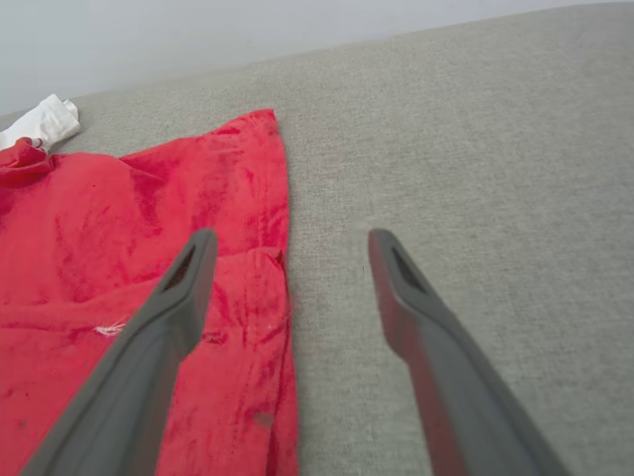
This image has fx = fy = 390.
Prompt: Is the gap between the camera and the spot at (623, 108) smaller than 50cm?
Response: Yes

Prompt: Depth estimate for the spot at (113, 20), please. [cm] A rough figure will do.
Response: ~51cm

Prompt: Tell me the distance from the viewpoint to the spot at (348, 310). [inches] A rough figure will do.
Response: ~7in

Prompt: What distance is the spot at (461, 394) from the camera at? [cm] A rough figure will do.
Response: ~7cm

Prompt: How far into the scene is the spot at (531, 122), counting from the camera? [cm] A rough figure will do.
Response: ~24cm

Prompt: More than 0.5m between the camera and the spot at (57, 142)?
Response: No

